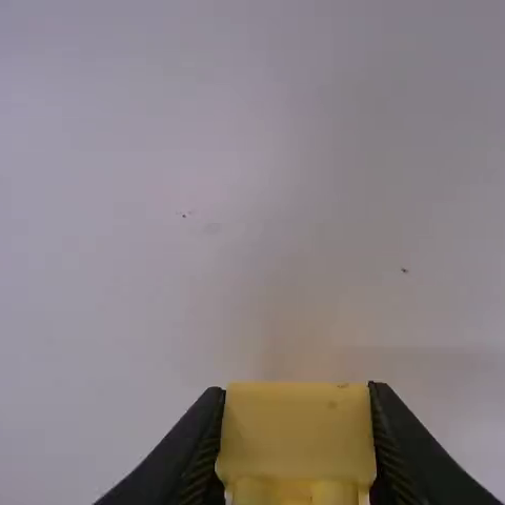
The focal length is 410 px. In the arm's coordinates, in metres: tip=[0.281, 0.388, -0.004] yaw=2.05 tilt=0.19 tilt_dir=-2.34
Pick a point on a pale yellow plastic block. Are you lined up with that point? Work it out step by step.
Pale yellow plastic block: at (296, 432)
Spot straight below the gripper: (301, 408)
Offset right in the image ≈ 0.000 m
Offset up in the image ≈ 0.001 m
Image right, in the arm's axes = (cos(yaw), sin(yaw)) = (cos(2.05), sin(2.05)) = (-0.461, 0.887)
Image up, in the arm's axes = (-sin(yaw), cos(yaw)) = (-0.887, -0.461)
Move = offset right × image right + offset up × image up = 0.000 × (-0.461, 0.887) + 0.001 × (-0.887, -0.461) = (-0.001, 0.000) m
Target = tip + move = (0.281, 0.388) + (-0.001, 0.000) = (0.280, 0.388) m
Length of the move = √((-0.001)² + 0.000²) = 0.001 m
Lined up (within 0.02 m)? 0.001 < 0.02, so yes
